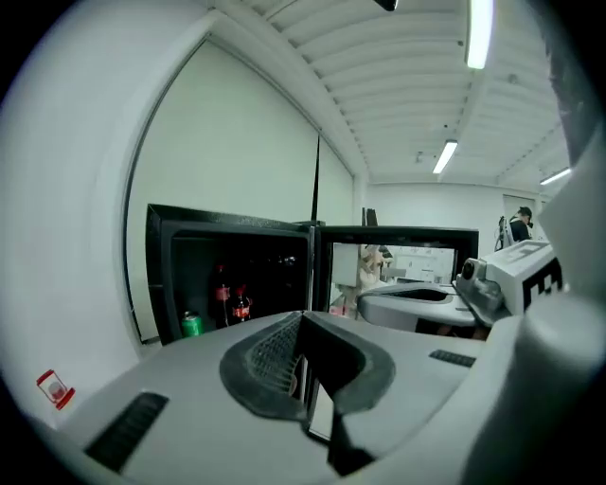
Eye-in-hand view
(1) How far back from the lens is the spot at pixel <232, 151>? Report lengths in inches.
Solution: 32.4in
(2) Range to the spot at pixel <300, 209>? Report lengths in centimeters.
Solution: 158.8cm
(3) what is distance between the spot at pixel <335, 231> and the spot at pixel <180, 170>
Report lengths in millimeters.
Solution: 851mm
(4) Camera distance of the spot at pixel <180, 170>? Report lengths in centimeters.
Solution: 57.8cm
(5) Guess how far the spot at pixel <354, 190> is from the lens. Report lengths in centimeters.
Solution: 330.2cm
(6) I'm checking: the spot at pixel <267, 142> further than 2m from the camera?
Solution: No
